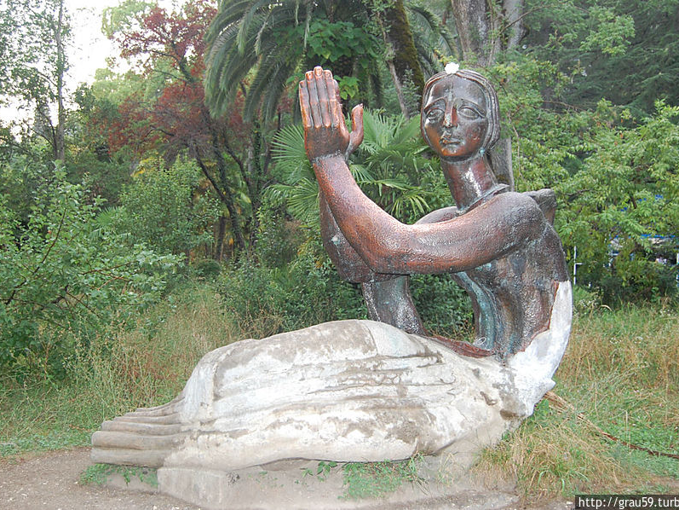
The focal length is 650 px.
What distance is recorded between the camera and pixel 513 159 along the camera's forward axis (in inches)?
346

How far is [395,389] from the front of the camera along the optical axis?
9.71ft

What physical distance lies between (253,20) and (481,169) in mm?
9688

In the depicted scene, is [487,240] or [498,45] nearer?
[487,240]

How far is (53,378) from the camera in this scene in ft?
18.8

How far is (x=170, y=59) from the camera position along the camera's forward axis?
20.1 m

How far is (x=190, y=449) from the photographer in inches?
112

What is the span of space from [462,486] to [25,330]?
408 centimetres

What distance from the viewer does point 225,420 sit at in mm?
2806

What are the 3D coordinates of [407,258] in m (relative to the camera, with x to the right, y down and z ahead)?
(0.31, 0.02, 2.95)

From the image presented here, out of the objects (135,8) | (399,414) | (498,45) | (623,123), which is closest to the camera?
(399,414)

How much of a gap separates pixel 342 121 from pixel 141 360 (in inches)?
139

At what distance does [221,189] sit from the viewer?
1773 centimetres

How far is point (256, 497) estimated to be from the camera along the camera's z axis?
287 cm

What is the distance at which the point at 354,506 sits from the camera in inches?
113

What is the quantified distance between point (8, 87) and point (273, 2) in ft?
25.7

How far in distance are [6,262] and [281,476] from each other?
378 cm

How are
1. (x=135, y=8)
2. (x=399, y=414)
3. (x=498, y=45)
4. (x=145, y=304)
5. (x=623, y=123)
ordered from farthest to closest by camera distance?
1. (x=135, y=8)
2. (x=623, y=123)
3. (x=498, y=45)
4. (x=145, y=304)
5. (x=399, y=414)

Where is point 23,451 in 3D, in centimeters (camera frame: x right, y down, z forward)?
(-207, 128, 424)

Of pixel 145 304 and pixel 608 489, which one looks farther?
pixel 145 304

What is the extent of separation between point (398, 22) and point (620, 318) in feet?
19.0

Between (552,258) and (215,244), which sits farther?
(215,244)

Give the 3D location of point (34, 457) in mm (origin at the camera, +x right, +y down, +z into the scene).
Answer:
(-1917, 1272, 4076)
